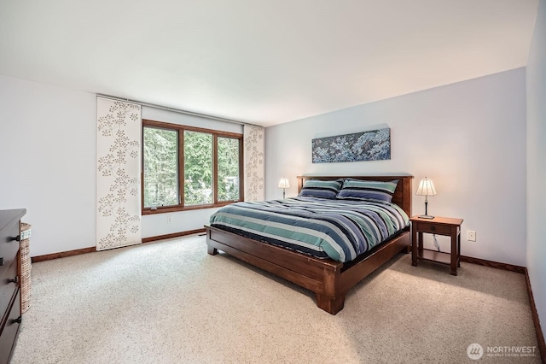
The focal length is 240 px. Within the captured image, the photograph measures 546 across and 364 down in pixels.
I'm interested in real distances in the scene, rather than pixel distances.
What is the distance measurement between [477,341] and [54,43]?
4006 mm

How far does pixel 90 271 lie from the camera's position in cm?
272

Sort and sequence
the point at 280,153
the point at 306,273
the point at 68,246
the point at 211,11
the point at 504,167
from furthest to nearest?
the point at 280,153 > the point at 68,246 > the point at 504,167 > the point at 306,273 > the point at 211,11

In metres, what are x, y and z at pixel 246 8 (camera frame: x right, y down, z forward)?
(-0.18, -1.23, 1.68)

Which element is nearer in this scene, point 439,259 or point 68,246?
point 439,259

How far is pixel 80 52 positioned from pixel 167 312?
2.50 meters

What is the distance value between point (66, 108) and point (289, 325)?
151 inches

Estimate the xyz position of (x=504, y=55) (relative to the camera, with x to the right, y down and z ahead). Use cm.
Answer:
(231, -125, 237)

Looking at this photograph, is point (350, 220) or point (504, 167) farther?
point (504, 167)

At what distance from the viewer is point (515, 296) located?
208 cm

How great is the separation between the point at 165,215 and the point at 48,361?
2839 mm

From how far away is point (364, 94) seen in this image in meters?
3.43

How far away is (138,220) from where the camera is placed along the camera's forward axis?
12.4 ft

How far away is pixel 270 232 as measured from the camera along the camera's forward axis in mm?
2418

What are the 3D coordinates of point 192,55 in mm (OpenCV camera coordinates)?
(-791, -1234, 2328)

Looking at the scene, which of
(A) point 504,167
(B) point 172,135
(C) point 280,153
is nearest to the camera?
(A) point 504,167

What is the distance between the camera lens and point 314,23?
6.07ft

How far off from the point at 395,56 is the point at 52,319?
12.2 feet

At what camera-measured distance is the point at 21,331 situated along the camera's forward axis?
5.45 feet

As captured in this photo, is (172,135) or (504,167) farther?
(172,135)

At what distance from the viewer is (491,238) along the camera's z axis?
9.14ft

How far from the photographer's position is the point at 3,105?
2803 mm

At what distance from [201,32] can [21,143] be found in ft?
9.06
